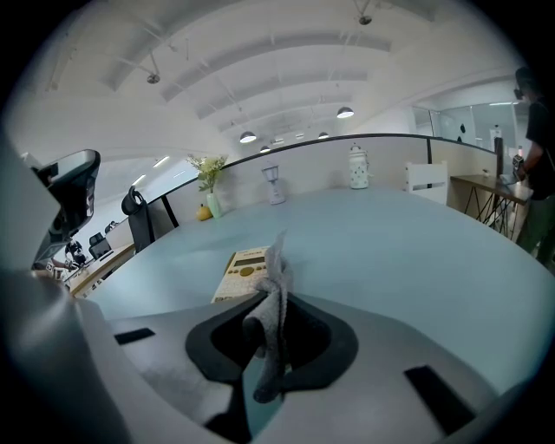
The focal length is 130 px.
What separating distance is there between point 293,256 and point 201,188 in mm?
575

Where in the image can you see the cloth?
(277,282)

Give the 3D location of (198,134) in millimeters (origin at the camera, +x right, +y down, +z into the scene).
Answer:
(-2468, -3024, 3316)

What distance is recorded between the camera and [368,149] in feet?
1.745

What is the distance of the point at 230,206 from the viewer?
0.739 m

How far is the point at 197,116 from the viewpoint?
312.5 cm

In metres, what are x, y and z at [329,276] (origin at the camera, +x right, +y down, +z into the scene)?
(0.072, 0.063, 0.161)

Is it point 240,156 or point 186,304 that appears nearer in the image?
point 186,304

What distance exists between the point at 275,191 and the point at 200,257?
0.420 m

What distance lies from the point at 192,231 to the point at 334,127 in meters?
6.751

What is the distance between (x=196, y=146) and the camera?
332.9 centimetres

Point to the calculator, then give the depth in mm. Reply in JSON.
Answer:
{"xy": [246, 271], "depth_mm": 181}

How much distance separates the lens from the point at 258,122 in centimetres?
476.5

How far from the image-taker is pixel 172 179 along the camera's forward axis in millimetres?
4111

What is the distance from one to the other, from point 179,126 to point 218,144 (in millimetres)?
1936

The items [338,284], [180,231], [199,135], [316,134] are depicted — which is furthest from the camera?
[316,134]

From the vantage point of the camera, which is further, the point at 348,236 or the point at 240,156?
the point at 240,156

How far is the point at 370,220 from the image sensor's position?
0.258 meters

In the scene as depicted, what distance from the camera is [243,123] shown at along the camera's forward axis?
4.522 meters
